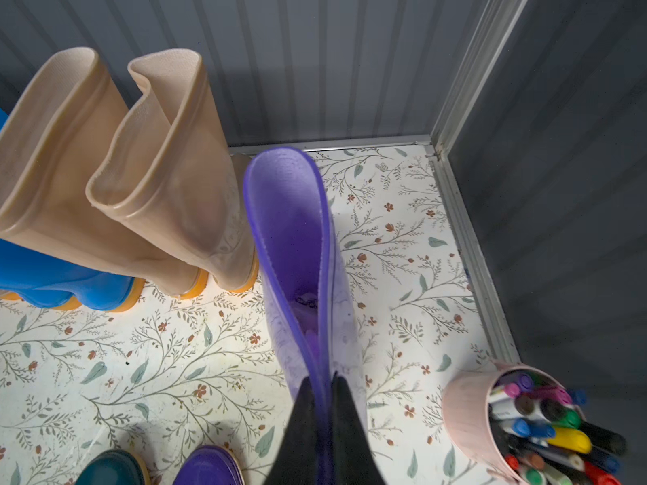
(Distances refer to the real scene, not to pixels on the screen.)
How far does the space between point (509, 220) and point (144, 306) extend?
57.6cm

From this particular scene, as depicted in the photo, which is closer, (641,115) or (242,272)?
(641,115)

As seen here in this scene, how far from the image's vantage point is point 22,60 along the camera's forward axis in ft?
1.34

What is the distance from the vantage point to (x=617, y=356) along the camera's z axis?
10.92 inches

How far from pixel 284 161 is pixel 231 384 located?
35.1cm

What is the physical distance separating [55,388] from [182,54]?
0.43 m

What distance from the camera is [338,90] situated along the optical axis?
491 mm

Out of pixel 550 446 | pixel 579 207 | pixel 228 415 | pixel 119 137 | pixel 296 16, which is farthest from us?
pixel 296 16

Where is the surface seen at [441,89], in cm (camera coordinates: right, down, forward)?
(22.3, -27.0, 50.5)

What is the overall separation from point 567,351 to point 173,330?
52.9 cm

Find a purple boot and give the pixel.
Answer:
[291, 218]

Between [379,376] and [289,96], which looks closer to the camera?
[379,376]

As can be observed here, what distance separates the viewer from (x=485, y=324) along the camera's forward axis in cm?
41.6

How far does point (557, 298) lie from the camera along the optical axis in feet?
1.13

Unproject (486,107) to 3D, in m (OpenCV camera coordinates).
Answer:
(0.276, -0.213, 0.452)

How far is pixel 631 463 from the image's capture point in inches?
10.75

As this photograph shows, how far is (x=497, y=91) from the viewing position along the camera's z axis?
42.4cm

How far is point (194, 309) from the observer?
418mm
